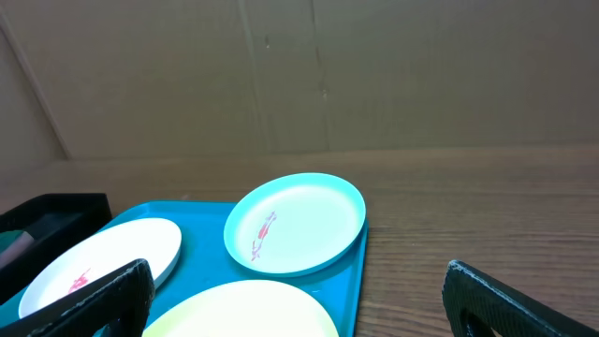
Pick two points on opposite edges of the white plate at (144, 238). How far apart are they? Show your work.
True size ~ 18.4 cm
Edges: (34, 279), (180, 245)
Size in pixels = sqrt((180 - 34)**2 + (279 - 245)**2) = 150 px
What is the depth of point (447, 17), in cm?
48.7
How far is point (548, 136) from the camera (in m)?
0.517
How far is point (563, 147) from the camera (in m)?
0.497
